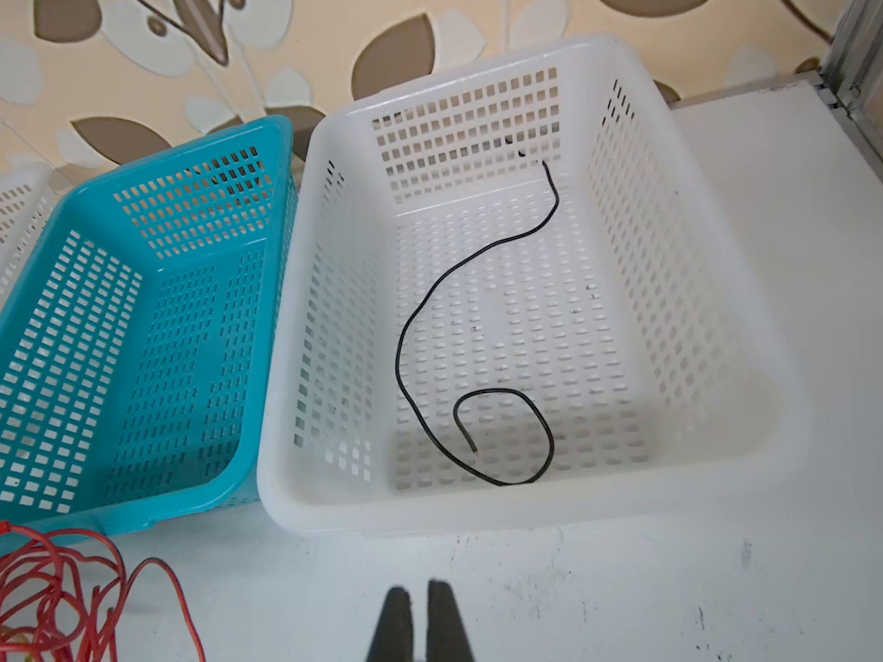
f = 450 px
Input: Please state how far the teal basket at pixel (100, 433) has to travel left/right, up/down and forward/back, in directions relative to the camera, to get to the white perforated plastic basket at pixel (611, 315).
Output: 438 mm right, 96 mm up, 72 mm back
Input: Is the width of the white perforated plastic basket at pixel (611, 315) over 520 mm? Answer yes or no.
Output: no
